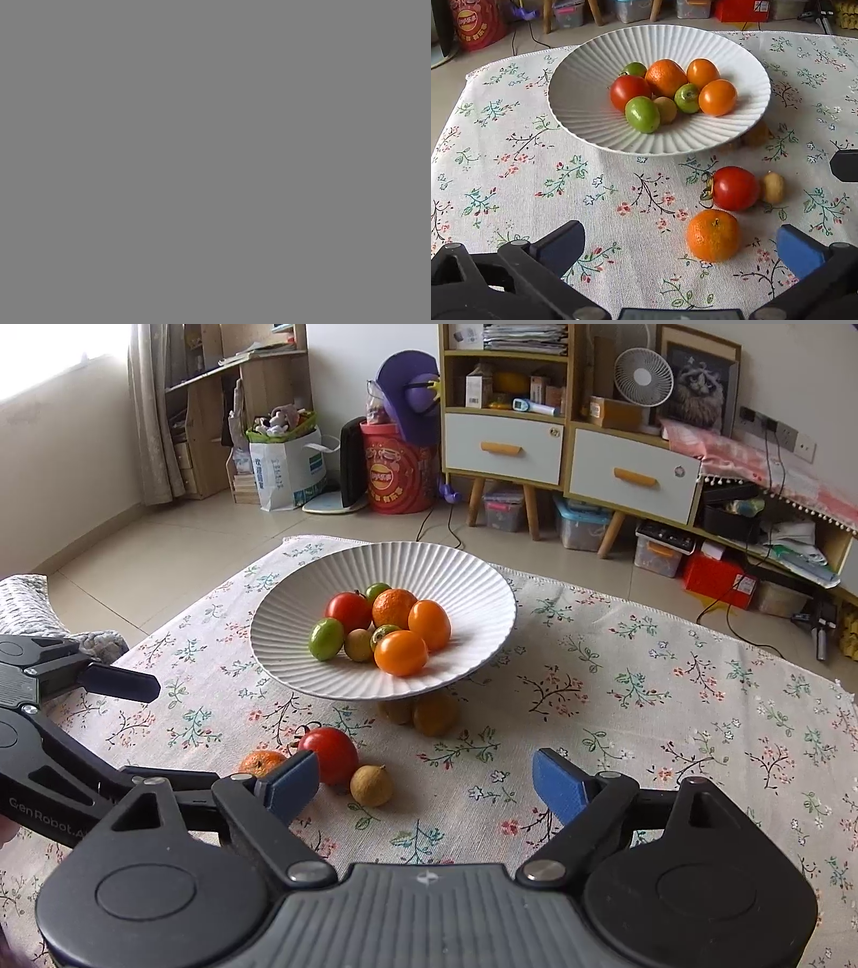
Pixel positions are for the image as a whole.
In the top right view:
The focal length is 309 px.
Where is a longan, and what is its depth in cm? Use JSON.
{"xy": [773, 188], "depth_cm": 22.5}
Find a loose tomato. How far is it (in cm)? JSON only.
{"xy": [736, 188], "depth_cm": 21.3}
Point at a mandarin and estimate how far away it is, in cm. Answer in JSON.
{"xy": [713, 235], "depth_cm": 18.8}
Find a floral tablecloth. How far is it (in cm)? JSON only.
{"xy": [525, 186], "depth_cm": 23.7}
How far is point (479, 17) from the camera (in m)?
0.955
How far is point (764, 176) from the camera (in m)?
0.233
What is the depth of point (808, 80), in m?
0.367
